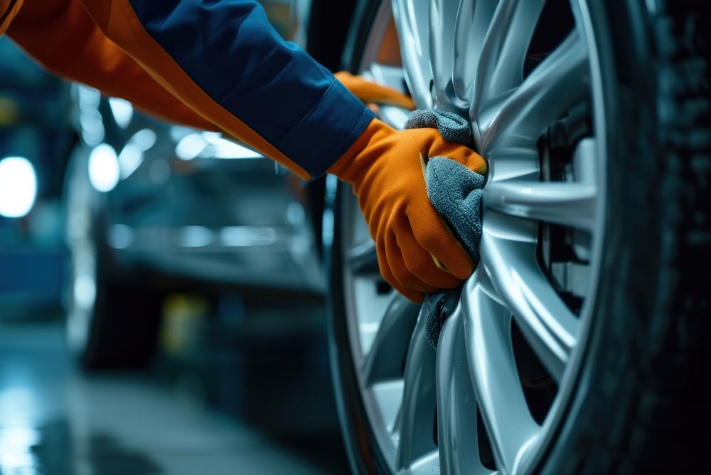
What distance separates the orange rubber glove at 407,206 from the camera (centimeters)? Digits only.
137

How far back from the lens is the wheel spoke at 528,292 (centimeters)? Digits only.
126

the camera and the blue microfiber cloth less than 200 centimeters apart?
Yep

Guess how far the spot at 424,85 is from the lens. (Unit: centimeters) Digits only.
150

